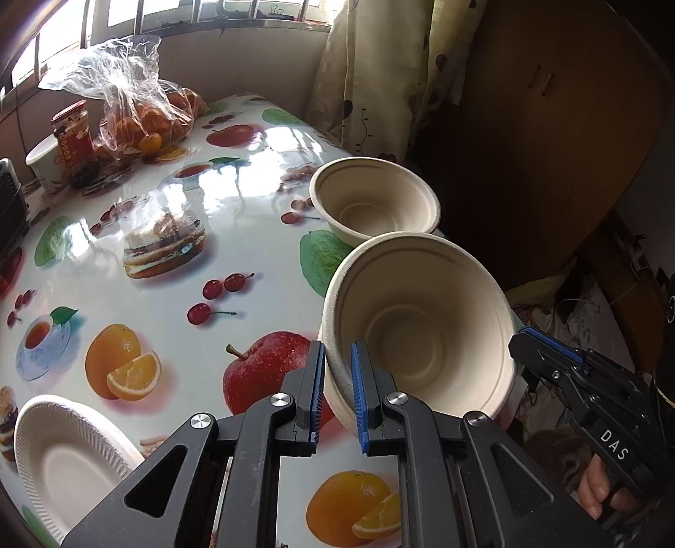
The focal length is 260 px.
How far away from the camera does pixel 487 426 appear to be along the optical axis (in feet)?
0.198

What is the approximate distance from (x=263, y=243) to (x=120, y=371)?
17.7 centimetres

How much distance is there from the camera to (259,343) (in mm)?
189

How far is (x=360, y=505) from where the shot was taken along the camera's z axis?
132 millimetres

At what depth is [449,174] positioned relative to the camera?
2.723 feet

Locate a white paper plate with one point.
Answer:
[63,455]

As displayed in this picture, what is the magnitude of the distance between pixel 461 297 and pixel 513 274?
2.692 feet

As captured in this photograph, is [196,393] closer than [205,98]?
Yes

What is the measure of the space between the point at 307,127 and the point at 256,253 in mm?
289

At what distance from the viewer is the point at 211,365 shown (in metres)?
0.170

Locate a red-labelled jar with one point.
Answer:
[74,135]

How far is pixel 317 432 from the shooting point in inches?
2.87

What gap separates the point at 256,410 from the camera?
7.3 cm

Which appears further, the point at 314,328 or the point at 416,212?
the point at 416,212

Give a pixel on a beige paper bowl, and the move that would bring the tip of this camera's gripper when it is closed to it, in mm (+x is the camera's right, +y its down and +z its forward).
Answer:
[422,325], offset (64, -4, 51)

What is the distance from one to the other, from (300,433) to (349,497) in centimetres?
12.3

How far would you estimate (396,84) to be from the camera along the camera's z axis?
40.2 centimetres

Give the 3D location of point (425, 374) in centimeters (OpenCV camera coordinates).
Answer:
(6.4, 6.6, 17.1)

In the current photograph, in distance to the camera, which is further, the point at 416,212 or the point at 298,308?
the point at 416,212

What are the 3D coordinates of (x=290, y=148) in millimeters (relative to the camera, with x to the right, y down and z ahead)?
(-68, -203, 348)
